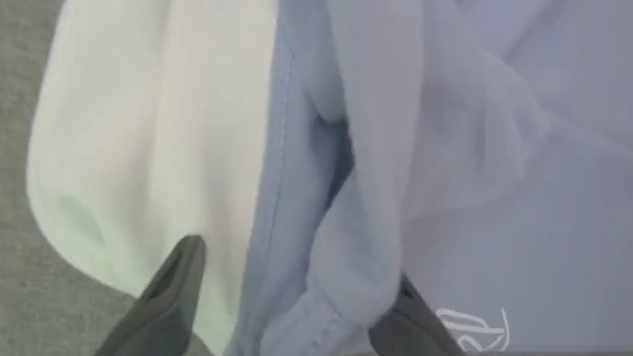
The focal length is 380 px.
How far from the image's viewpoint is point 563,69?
19.3 cm

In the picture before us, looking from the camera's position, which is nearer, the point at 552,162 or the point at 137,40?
the point at 137,40

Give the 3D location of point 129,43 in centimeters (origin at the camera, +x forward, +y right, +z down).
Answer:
(10.9, -5.5, -3.9)

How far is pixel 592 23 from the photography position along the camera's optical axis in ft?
0.681

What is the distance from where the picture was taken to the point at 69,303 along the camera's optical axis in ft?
0.350

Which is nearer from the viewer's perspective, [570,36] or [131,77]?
[131,77]

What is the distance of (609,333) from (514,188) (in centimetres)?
10.3

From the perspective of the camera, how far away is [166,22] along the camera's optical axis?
111 millimetres

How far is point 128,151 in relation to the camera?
0.342 feet

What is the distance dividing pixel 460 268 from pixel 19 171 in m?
0.162

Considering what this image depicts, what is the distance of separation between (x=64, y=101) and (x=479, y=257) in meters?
0.164

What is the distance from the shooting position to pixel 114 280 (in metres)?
0.108

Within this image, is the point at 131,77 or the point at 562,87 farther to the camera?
the point at 562,87

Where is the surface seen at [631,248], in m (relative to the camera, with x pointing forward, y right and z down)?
(0.206, 0.166, 0.037)

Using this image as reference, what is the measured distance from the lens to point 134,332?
6.6cm

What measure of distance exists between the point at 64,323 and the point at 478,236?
0.514ft

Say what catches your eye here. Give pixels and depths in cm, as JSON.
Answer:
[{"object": "lettering", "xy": [475, 331], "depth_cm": 16.7}]

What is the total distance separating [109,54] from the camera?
4.24 inches
